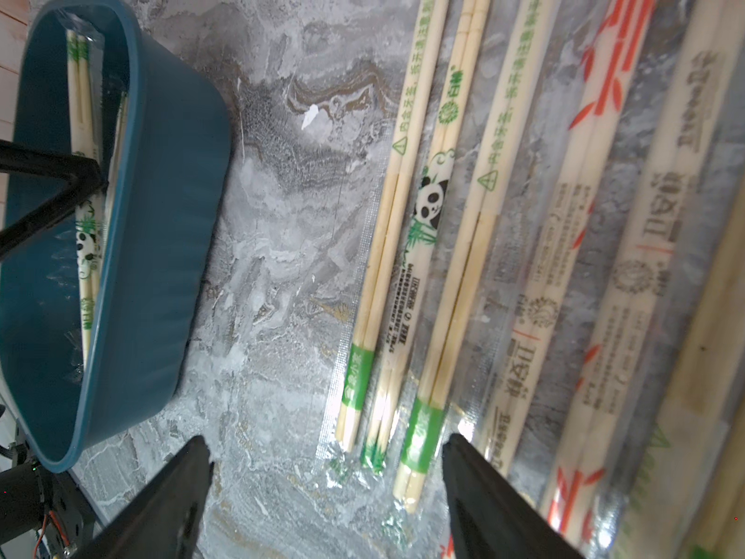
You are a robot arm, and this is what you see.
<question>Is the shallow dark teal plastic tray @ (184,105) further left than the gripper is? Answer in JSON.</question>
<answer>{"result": true}</answer>
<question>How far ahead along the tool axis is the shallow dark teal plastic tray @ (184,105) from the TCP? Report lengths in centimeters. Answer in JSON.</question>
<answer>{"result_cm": 11.2}</answer>
